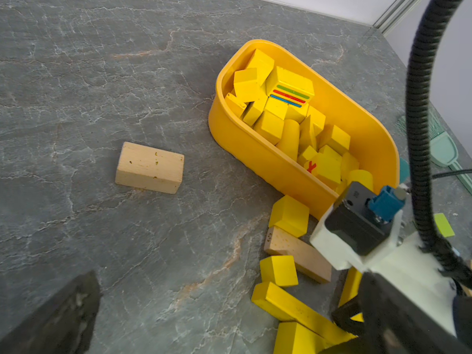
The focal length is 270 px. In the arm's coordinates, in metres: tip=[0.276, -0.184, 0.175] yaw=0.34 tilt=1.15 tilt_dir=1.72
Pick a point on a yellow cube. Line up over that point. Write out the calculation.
Yellow cube: pixel (290, 212)
Spot straight below the gripper: (143, 324)
Error right in the image ≈ 0.134 m
Error up in the image ≈ 0.096 m
Image right, in the arm's axes = (cos(yaw), sin(yaw)) = (cos(0.34), sin(0.34)) = (0.943, 0.333)
Image up, in the arm's axes = (-sin(yaw), cos(yaw)) = (-0.333, 0.943)
Move = error right × image right + error up × image up = 0.134 × (0.943, 0.333) + 0.096 × (-0.333, 0.943) = (0.094, 0.135) m
New position = tip + move = (0.276, -0.184) + (0.094, 0.135) = (0.370, -0.049) m
Length of the move = √(0.094² + 0.135²) = 0.165 m
Already lined up (within 0.02 m)? 0.165 ≥ 0.02, so no
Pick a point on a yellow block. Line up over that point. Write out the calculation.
Yellow block: pixel (277, 267)
Spot straight below the gripper: (143, 324)
Error right in the image ≈ 0.113 m
Error up in the image ≈ 0.044 m
Image right, in the arm's axes = (cos(yaw), sin(yaw)) = (cos(0.34), sin(0.34)) = (0.943, 0.333)
Image up, in the arm's axes = (-sin(yaw), cos(yaw)) = (-0.333, 0.943)
Move = error right × image right + error up × image up = 0.113 × (0.943, 0.333) + 0.044 × (-0.333, 0.943) = (0.092, 0.079) m
New position = tip + move = (0.276, -0.184) + (0.092, 0.079) = (0.368, -0.105) m
Length of the move = √(0.092² + 0.079²) = 0.121 m
Already lined up (within 0.02 m)? 0.121 ≥ 0.02, so no
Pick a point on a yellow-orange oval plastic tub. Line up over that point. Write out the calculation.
Yellow-orange oval plastic tub: pixel (372, 146)
Spot straight below the gripper: (143, 324)
Error right in the image ≈ 0.276 m
Error up in the image ≈ 0.201 m
Image right, in the arm's axes = (cos(yaw), sin(yaw)) = (cos(0.34), sin(0.34)) = (0.943, 0.333)
Image up, in the arm's axes = (-sin(yaw), cos(yaw)) = (-0.333, 0.943)
Move = error right × image right + error up × image up = 0.276 × (0.943, 0.333) + 0.201 × (-0.333, 0.943) = (0.193, 0.281) m
New position = tip + move = (0.276, -0.184) + (0.193, 0.281) = (0.469, 0.097) m
Length of the move = √(0.193² + 0.281²) = 0.341 m
Already lined up (within 0.02 m)? 0.341 ≥ 0.02, so no
